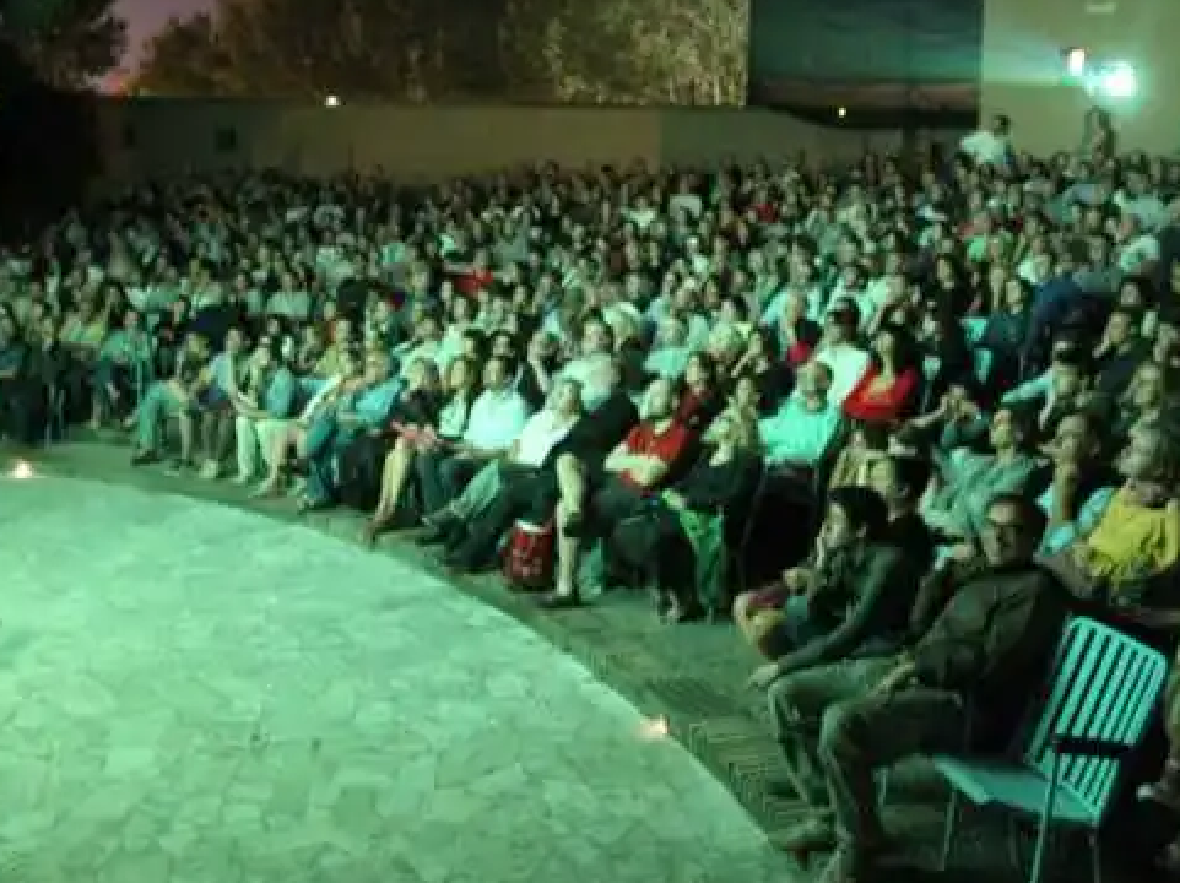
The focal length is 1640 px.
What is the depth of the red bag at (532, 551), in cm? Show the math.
Opposite edges: (528, 521), (528, 591)
Actual size ≈ 34.2 cm
Size in pixels = 591 − 521 = 70 px
Depth = focal length × actual size ÷ size in pixels = 1640 × 34.2 ÷ 70 = 801.3 cm
